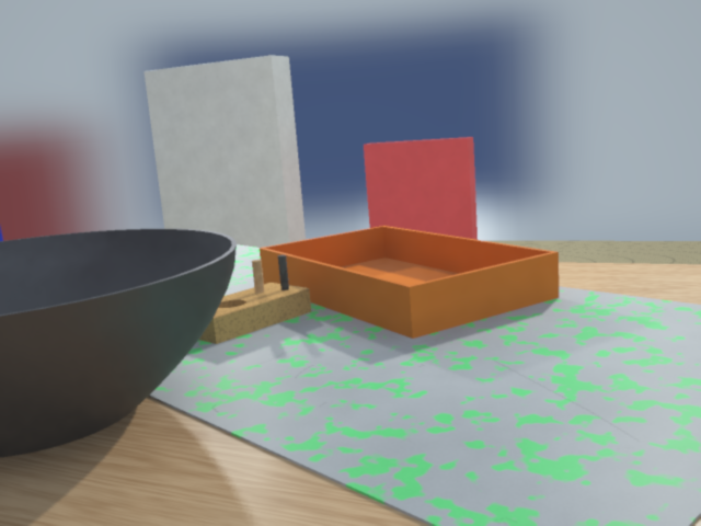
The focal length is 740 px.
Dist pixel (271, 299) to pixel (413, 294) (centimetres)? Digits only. 8.7
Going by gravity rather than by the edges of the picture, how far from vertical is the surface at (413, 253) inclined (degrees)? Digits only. 0
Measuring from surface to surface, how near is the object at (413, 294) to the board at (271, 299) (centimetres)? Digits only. 1.0
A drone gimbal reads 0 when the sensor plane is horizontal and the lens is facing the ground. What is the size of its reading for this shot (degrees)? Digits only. 78
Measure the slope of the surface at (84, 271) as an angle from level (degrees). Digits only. 60
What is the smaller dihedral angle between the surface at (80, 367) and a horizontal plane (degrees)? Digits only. 58
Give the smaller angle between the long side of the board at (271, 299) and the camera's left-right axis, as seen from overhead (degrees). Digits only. 47
